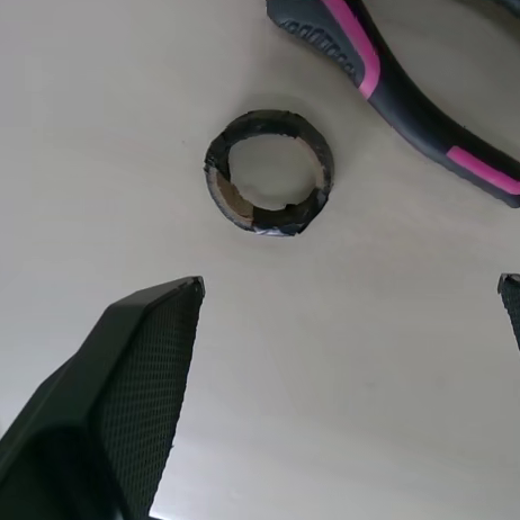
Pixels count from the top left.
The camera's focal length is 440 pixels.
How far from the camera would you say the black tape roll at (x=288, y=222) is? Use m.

0.146 m

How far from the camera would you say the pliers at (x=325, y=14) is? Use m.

0.116 m

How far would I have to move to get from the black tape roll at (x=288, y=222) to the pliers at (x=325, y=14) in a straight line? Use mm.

62 mm

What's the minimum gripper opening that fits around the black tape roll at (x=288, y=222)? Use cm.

3.9 cm

